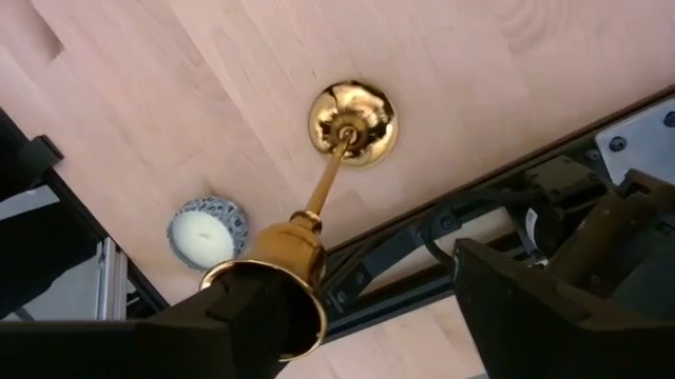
Input: The spot at pixel (92, 271) or the spot at pixel (525, 228): which one is nearer the camera?
Output: The spot at pixel (525, 228).
Input: Along the viewing direction, how far away is the spot at pixel (151, 215)?
Output: ~29.6 cm.
Input: Can you measure the spot at pixel (124, 350) to the spot at pixel (525, 228)?
Output: ~22.9 cm.
Input: The spot at pixel (301, 17) or the spot at pixel (124, 350), farther from camera?
Output: The spot at pixel (301, 17).
Input: Along the viewing direction, how far away is the spot at pixel (364, 160)?
Output: ~25.7 cm.
